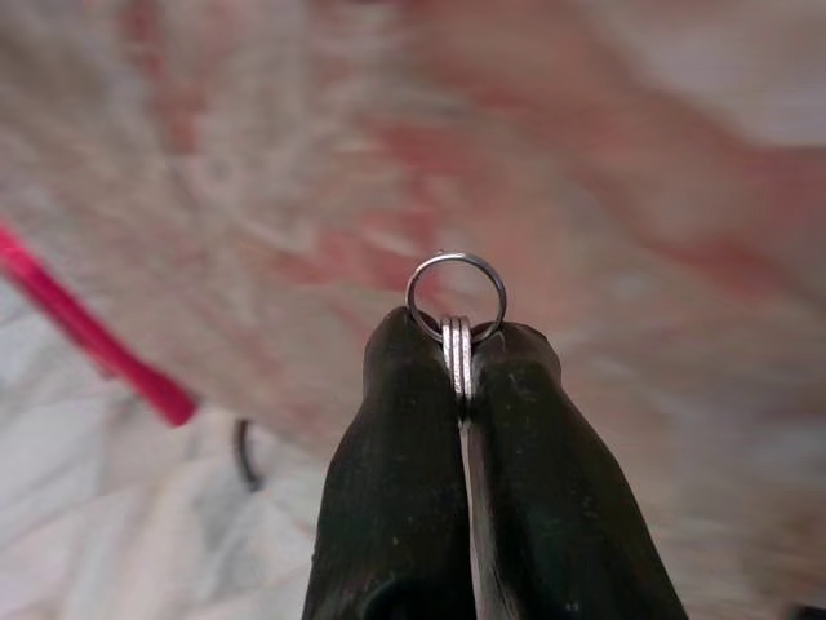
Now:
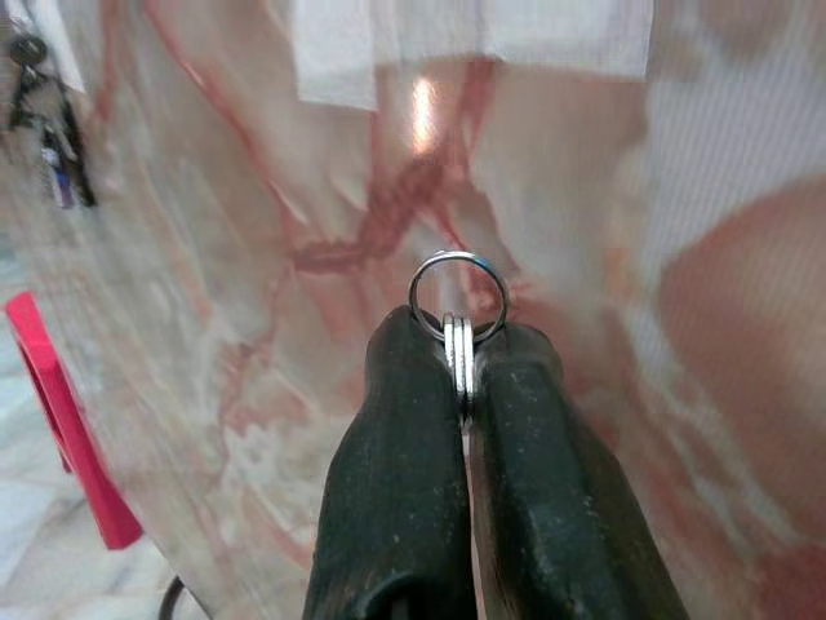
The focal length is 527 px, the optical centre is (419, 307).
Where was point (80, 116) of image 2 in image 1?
out of view
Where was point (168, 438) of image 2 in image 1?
[148, 253]
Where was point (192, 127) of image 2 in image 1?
out of view
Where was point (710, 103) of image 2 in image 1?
out of view
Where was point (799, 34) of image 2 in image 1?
out of view
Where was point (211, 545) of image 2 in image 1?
[241, 358]
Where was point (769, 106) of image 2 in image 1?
out of view
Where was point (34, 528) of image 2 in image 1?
[99, 433]
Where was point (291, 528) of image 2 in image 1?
[291, 258]
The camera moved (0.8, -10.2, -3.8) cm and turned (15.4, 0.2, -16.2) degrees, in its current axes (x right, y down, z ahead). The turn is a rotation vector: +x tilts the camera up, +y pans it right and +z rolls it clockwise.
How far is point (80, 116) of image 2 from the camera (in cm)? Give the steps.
Same point in image 1: out of view, so can't triangulate
Depth ≈ 29.6 cm
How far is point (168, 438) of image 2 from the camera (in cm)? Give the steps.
Same point in image 1: (148, 253)
Lens distortion: small
Without the rotation = (148, 253) rotated by (-15.4, -0.2, 16.2) degrees = (154, 320)
Disparity in y = 320 − 438 = -118 px
Pixels from centre = 320 − 307 = 13 px
Depth = (focal length × move down − pixels from centre × move ahead) / disparity = (527 × (-10.2) − 13 × (-3.8)) / (-118) = (-5375.4 − (-49.4)) / (-118) = -5326 / (-118) = 45.1 cm
